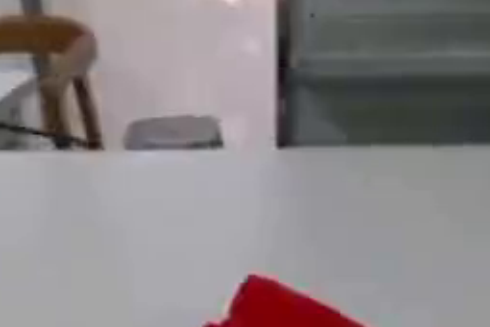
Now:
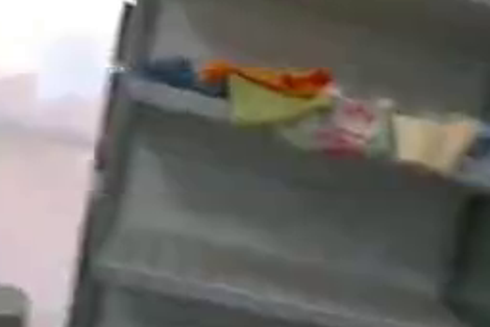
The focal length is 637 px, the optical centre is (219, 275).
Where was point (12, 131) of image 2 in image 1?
out of view
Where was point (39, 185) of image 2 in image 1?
[205, 4]
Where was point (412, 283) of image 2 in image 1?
out of view
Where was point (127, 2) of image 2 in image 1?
out of view
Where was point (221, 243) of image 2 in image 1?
[415, 15]
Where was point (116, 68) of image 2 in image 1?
out of view
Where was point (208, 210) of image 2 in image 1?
out of view
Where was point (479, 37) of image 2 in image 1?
out of view
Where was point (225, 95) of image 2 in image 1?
out of view
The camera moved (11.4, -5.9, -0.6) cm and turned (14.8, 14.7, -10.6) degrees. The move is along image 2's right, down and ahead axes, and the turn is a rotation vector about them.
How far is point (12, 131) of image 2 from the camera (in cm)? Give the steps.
In image 1: out of view, so can't triangulate
Estimated depth ≈ 175.5 cm
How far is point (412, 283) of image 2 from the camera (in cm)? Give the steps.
In image 1: out of view, so can't triangulate
Estimated depth ≈ 170.4 cm
